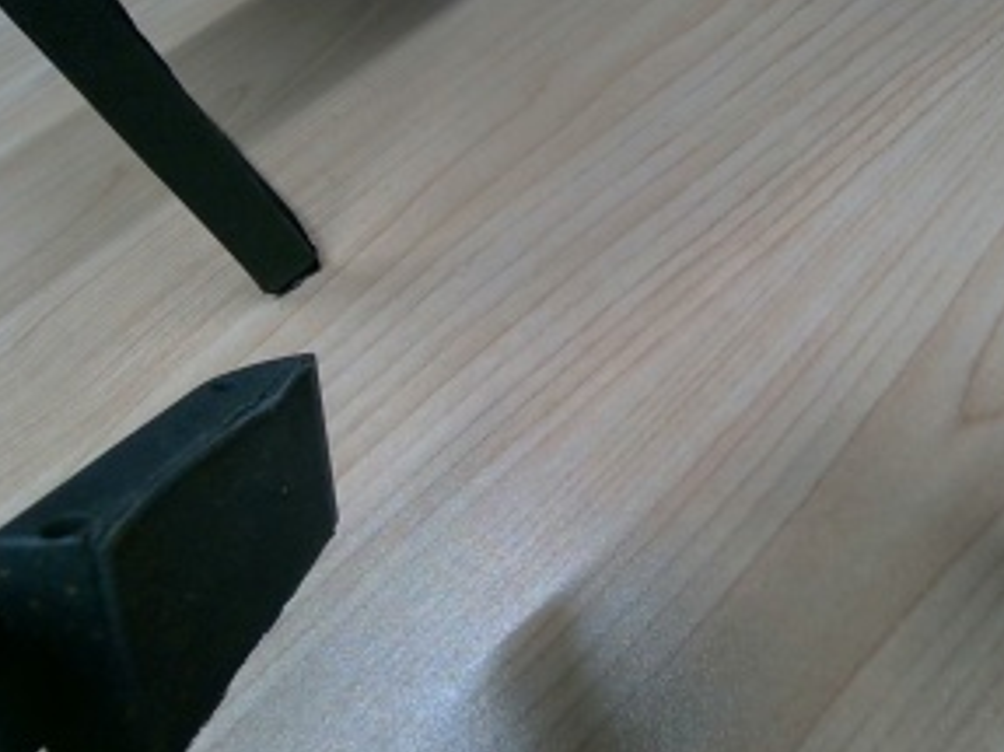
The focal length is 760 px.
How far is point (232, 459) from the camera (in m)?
0.07
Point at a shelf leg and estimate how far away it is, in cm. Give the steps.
Location: (155, 131)
Opposite edges: (98, 109), (156, 53)
Apparent size = √((156 − 98)² + (109 − 53)²) = 81 px
Physical size ≈ 1.7 cm
Depth = focal length × physical size ÷ apparent size = 760 × 1.7 ÷ 81 = 16.0 cm
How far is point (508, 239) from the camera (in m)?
0.20
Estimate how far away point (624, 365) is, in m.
0.17
